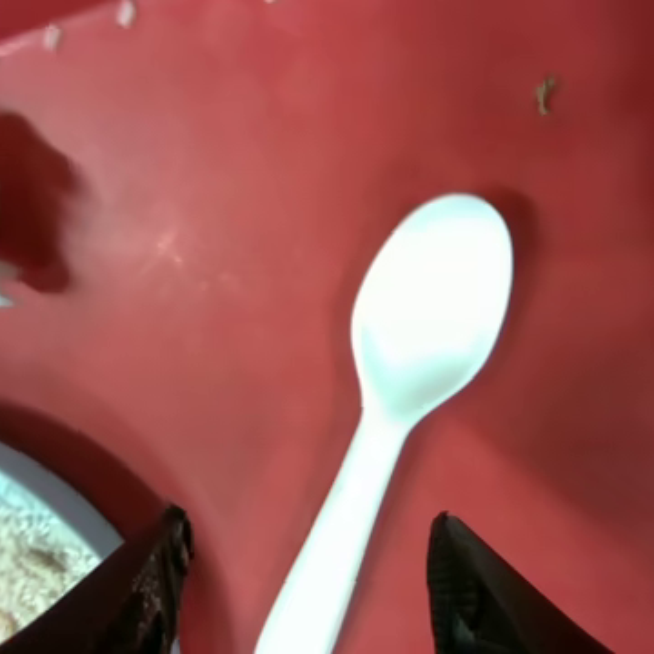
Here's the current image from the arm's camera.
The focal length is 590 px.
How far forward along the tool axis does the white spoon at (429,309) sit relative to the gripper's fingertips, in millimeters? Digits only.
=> 54
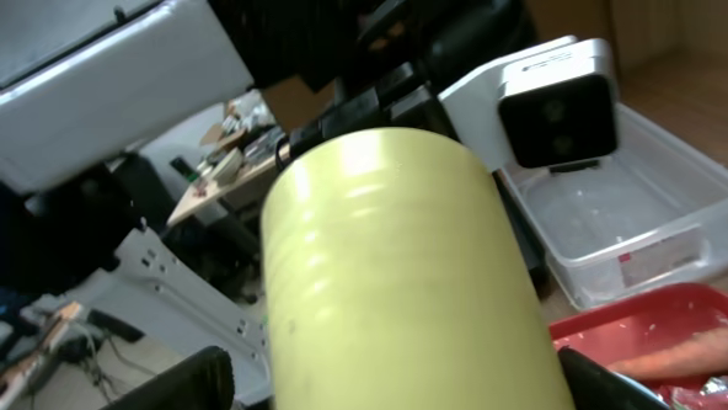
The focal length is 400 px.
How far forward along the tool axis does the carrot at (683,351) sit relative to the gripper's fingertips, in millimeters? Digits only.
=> 210
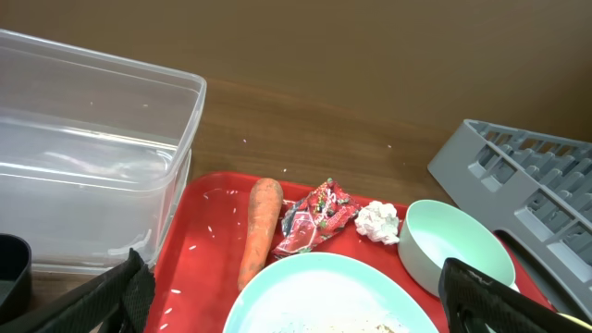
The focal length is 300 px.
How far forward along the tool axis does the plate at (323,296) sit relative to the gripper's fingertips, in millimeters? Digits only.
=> 116
